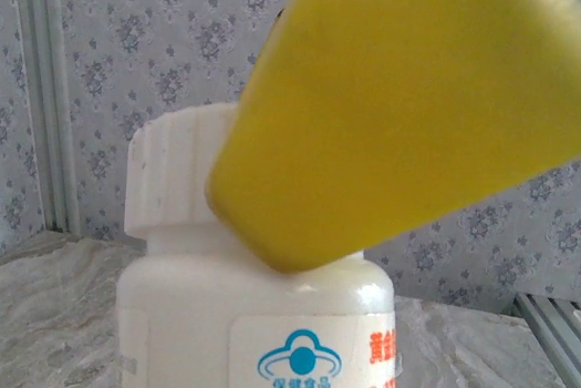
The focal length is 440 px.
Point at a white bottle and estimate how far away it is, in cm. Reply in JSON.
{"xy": [256, 386], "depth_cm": 5.1}
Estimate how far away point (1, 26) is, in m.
0.563
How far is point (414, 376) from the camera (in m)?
0.451
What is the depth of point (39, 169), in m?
0.681
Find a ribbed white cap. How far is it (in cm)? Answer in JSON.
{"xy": [175, 150], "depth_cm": 5.7}
